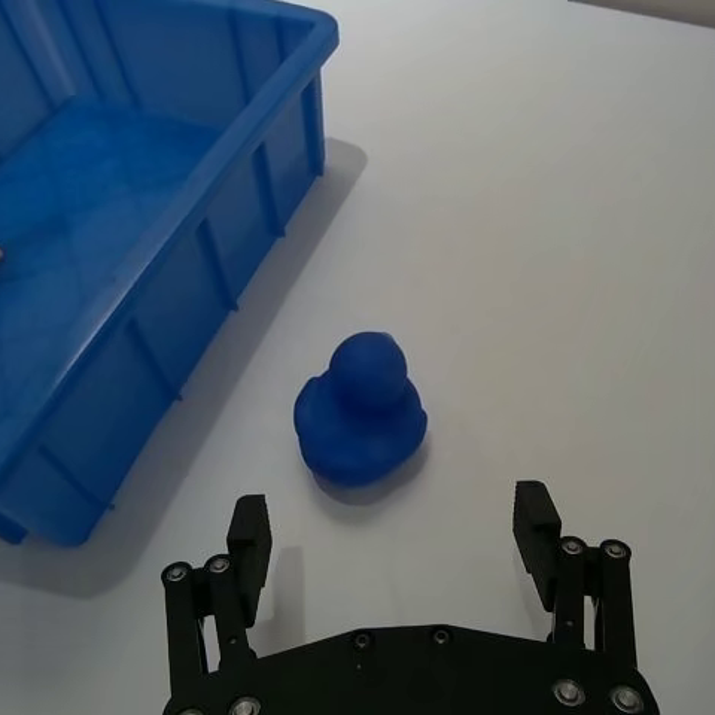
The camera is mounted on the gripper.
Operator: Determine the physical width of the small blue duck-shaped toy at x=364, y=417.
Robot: The small blue duck-shaped toy at x=364, y=417: about 4.5 centimeters.
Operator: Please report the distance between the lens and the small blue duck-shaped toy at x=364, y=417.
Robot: It's roughly 19.9 centimeters from the lens.
